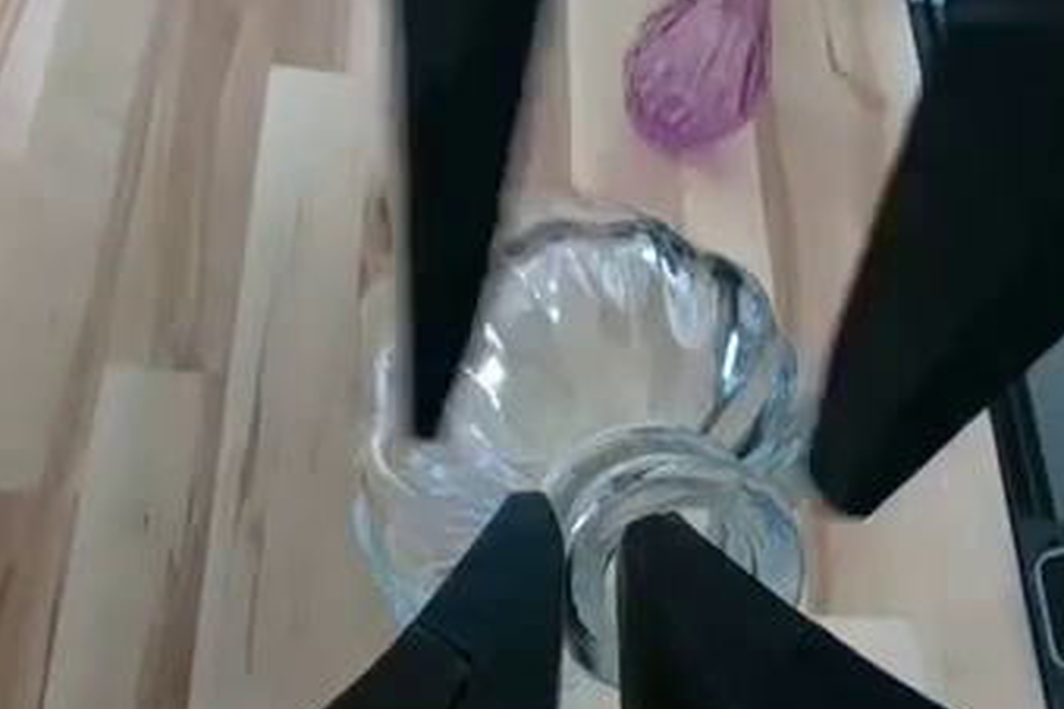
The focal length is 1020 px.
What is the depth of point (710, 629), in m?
0.074
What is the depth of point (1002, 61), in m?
0.097
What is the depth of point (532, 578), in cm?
8.3
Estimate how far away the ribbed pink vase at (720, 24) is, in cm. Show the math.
Real size ~ 4.4 cm
Edges: (672, 0), (770, 49)
Apparent size = sqrt((770 - 672)**2 + (49 - 0)**2) = 110 px
Distance = focal length * real size / apparent size = 1020 * 4.4 / 110 = 40.8 cm
